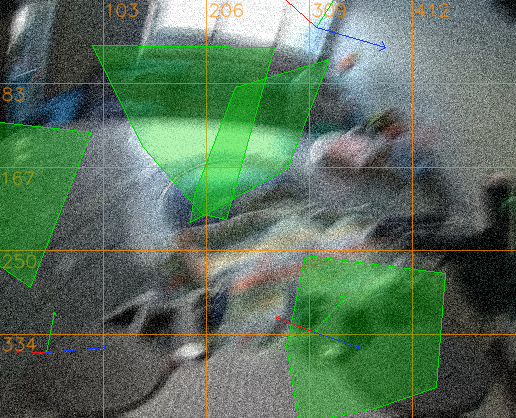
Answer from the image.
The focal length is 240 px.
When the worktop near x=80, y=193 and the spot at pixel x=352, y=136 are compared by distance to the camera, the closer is the worktop near x=80, y=193.
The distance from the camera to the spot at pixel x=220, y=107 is 1605 millimetres.
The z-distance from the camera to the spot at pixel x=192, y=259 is 213 millimetres.
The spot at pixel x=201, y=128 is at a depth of 528 millimetres.
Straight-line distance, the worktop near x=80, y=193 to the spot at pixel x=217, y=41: 2454 millimetres.
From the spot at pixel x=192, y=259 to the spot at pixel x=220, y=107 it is 1682 millimetres.
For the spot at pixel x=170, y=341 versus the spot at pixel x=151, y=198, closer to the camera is the spot at pixel x=170, y=341.
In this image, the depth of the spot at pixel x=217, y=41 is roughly 1872 millimetres.
